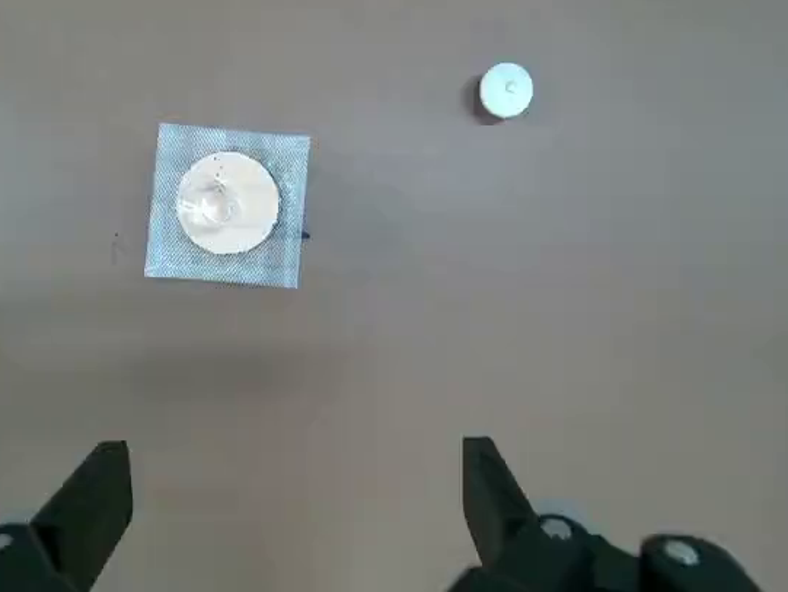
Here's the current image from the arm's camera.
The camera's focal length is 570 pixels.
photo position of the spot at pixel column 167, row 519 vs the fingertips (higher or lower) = lower
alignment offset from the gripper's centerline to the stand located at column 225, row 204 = 3 in to the left and 2 in up
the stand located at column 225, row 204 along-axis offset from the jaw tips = 12 in
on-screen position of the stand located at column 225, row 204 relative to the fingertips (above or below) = above
